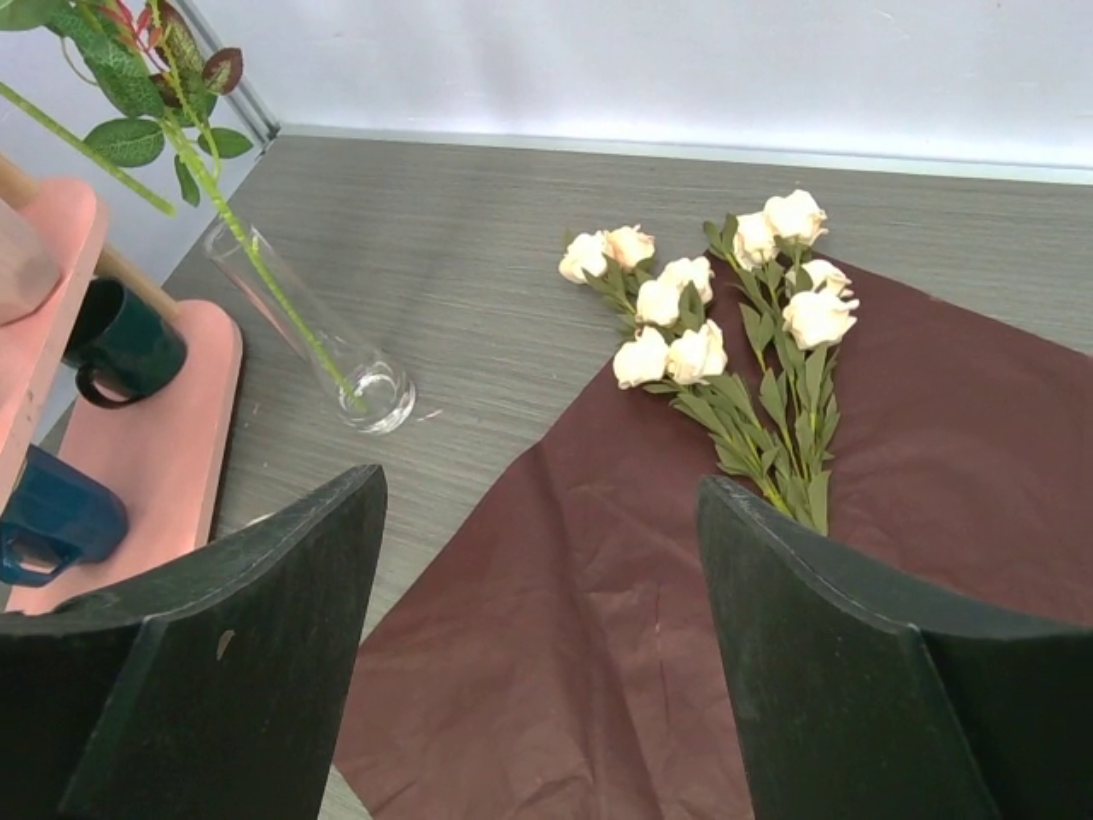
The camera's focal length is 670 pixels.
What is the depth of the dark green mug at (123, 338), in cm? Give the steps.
Real span ≈ 9.4 cm
Endpoints: (77, 385), (153, 309)
Span in the image = √((153 - 77)² + (385 - 309)²) = 107 px
Depth = focal length × real span / span in the image = 670 × 9.4 / 107 = 58.9 cm
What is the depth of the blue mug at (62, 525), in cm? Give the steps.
Real span ≈ 8.8 cm
Endpoints: (37, 587), (84, 475)
Span in the image = √((84 - 37)² + (587 - 475)²) = 121 px
Depth = focal length × real span / span in the image = 670 × 8.8 / 121 = 48.7 cm
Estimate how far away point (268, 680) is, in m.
0.091
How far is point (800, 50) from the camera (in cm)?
54.8
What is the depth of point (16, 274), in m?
0.444
